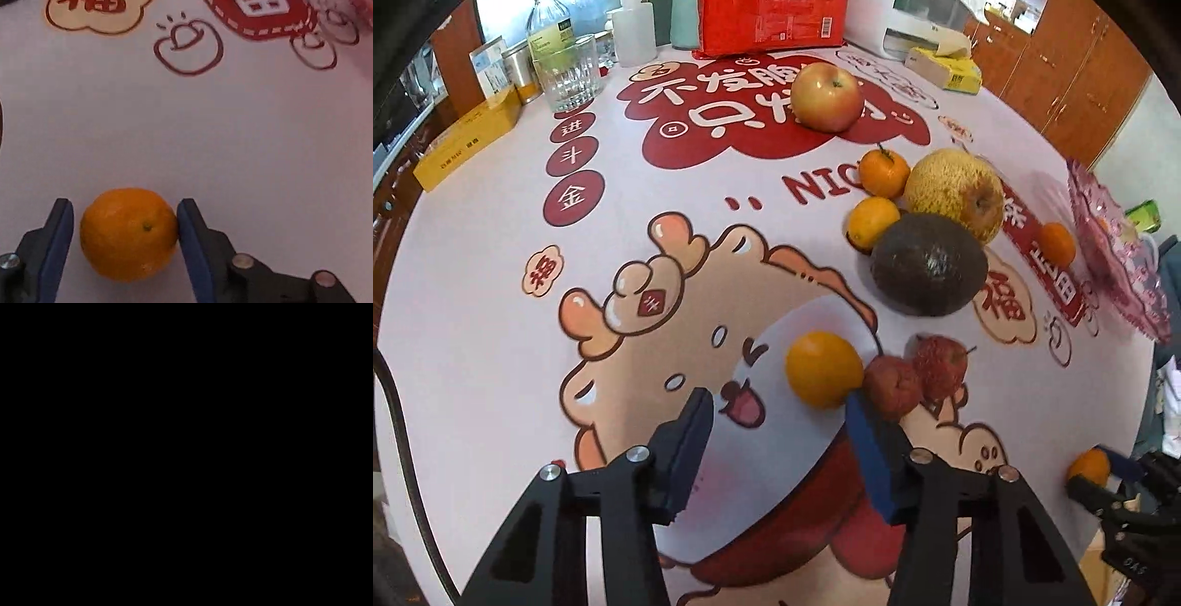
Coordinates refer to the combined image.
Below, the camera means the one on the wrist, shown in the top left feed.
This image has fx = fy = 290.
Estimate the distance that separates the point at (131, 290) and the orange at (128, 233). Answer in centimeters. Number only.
5.4
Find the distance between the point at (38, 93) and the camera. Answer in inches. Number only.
5.8
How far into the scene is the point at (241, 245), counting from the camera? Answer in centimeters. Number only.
14.1
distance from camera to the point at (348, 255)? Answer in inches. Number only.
5.8
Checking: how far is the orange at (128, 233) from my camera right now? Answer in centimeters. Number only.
9.3
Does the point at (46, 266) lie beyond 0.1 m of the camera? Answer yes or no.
No
